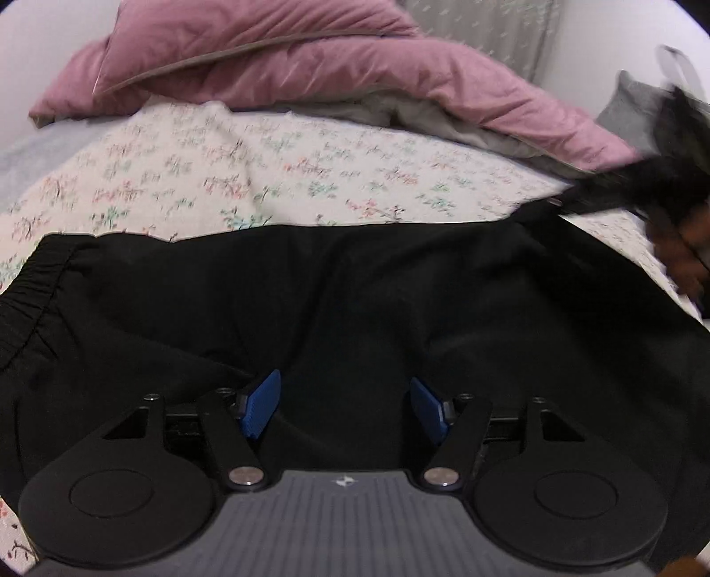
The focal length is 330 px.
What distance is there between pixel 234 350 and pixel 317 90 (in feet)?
1.763

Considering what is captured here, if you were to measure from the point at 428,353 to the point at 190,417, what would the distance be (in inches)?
4.32

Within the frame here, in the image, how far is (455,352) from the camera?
0.154m

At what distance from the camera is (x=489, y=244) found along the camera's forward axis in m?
0.183

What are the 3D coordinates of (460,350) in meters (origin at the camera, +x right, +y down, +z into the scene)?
(0.057, 0.025, 0.155)

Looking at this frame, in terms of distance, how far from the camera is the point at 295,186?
291 mm

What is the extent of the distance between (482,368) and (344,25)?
63.1 centimetres

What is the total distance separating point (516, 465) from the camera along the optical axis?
0.190ft

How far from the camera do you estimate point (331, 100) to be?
525mm

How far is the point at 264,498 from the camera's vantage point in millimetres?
52

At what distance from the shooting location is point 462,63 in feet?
1.624

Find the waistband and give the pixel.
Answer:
[35, 275]

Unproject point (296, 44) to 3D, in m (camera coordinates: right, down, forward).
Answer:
(-0.094, -0.473, 0.458)

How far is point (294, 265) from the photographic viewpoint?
165mm

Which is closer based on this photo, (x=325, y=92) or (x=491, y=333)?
(x=491, y=333)

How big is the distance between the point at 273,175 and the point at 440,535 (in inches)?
12.39

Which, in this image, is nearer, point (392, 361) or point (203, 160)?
point (392, 361)

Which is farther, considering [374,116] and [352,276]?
[374,116]
